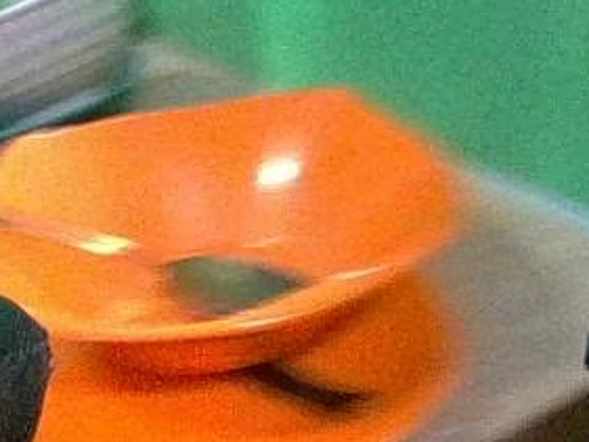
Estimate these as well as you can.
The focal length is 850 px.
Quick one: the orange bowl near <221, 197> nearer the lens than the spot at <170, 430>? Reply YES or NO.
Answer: NO.
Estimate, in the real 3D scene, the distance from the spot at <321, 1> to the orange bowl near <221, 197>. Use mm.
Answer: 182 mm.
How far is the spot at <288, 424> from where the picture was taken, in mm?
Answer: 258 mm.
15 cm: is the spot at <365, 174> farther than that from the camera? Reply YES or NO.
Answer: YES.
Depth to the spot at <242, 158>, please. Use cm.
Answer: 36.2 cm.
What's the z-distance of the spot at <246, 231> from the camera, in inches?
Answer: 13.9 in.
